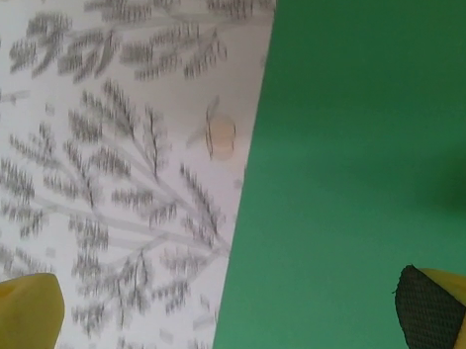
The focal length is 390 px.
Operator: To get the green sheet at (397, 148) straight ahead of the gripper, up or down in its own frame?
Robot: Up.
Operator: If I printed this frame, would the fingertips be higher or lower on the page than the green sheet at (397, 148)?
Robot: Lower.
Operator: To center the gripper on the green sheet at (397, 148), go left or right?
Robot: Right.
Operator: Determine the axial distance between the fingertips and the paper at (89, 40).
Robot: About 7.0 centimetres.
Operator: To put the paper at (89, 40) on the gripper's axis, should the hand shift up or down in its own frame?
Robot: Up.
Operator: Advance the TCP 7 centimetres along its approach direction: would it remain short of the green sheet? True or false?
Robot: False.
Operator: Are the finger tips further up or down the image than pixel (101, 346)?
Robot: Up.
